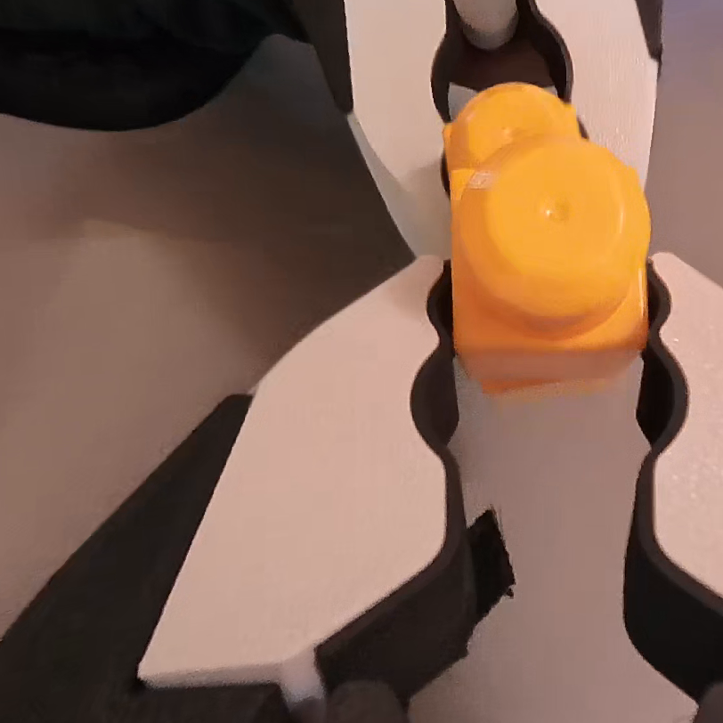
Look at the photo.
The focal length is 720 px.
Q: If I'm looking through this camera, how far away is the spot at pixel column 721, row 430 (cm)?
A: 8.0 cm
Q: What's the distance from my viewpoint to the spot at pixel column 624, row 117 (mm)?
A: 167 mm
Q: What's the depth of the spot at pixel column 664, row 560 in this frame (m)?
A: 0.068 m
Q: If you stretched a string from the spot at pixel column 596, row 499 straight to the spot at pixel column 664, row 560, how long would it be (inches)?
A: 6.8 in
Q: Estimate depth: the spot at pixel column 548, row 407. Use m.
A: 0.252 m
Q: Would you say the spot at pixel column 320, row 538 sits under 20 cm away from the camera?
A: yes
